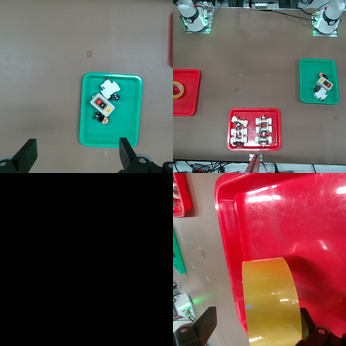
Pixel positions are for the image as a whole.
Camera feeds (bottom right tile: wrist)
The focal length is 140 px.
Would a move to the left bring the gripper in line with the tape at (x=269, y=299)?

no

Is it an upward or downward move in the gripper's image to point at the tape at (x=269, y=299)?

up

